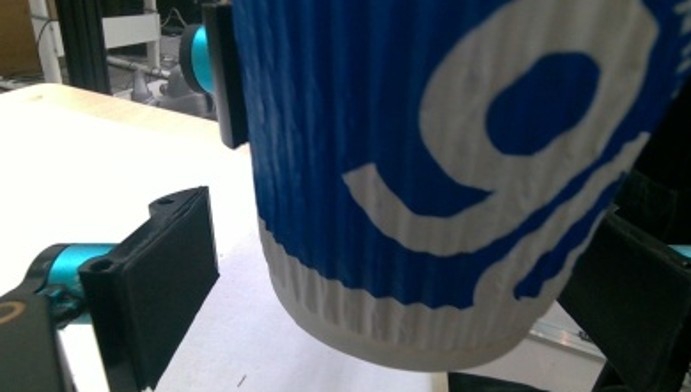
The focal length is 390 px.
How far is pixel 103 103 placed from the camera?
0.518m

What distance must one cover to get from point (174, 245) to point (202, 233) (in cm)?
1.2

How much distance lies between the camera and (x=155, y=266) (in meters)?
0.074

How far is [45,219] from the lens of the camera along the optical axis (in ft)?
0.983

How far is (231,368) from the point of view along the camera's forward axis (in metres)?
0.223

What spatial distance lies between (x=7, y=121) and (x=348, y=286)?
1.747ft

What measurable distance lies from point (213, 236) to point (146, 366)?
3.5 cm

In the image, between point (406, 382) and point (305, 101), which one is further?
point (406, 382)

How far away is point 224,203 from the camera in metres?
0.365

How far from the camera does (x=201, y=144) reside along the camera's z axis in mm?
461

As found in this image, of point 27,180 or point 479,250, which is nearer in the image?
point 479,250

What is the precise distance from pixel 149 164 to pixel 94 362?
0.782 feet

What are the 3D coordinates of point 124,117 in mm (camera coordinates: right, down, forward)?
(-283, -100, 488)

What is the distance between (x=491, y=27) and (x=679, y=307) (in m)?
0.064

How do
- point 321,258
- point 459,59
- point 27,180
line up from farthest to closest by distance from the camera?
point 27,180, point 321,258, point 459,59

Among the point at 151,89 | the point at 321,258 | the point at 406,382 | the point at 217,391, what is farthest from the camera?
the point at 151,89

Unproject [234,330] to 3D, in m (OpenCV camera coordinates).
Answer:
(-0.072, 0.087, 0.246)

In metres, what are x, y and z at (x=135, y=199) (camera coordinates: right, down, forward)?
(-0.189, 0.003, 0.343)

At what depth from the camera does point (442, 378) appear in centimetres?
24.5

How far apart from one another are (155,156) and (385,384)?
333mm

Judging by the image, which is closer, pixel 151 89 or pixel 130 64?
pixel 151 89

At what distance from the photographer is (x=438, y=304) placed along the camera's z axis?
0.203 ft

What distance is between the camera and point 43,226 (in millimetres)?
293
